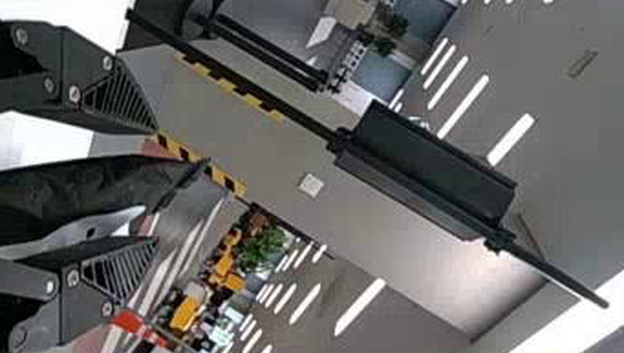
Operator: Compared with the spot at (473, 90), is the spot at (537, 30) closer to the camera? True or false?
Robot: True
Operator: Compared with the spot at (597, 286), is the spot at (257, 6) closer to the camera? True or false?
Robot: False
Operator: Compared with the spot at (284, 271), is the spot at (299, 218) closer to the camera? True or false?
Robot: True
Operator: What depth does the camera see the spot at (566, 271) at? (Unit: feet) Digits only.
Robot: 7.8
